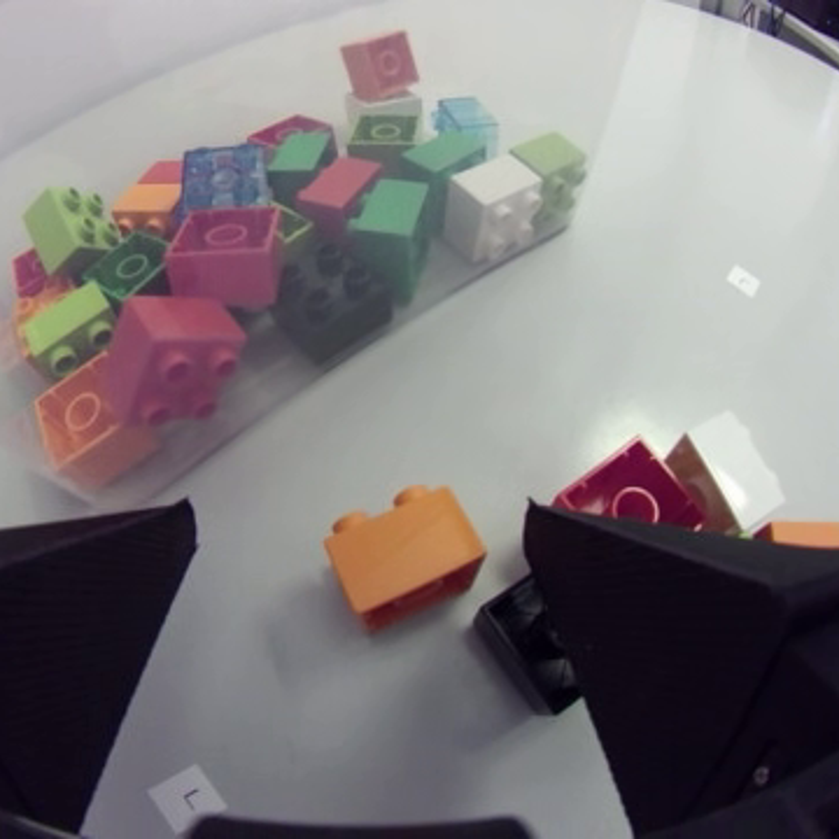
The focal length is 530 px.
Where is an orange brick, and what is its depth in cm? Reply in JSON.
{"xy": [404, 555], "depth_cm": 10.9}
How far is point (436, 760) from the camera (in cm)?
10.6
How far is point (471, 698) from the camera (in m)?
0.115
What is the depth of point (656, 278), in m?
0.194
